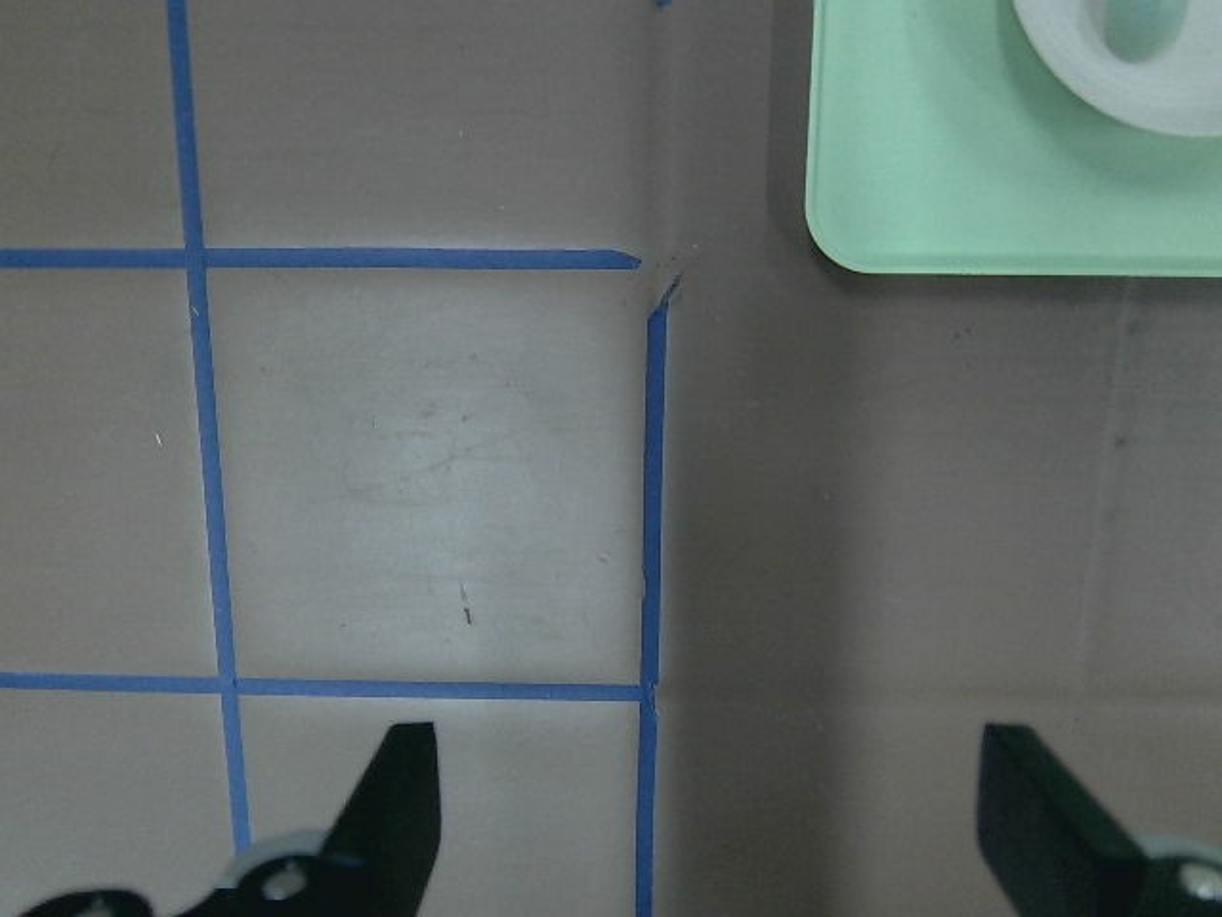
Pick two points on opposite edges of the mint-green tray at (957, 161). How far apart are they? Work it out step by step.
Actual size ≈ 18.7 cm
Edges: (810, 137), (1180, 137)
Apparent size = 1180 - 810 = 370 px
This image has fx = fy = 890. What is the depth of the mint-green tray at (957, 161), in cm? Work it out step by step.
Distance = focal length × actual size / apparent size = 890 × 18.7 / 370 = 45.0 cm
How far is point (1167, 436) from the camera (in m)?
0.48
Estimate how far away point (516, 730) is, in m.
0.52
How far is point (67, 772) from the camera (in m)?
0.53
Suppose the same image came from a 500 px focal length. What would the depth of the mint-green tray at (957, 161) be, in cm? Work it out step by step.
Distance = focal length × actual size / apparent size = 500 × 18.7 / 370 = 25.3 cm
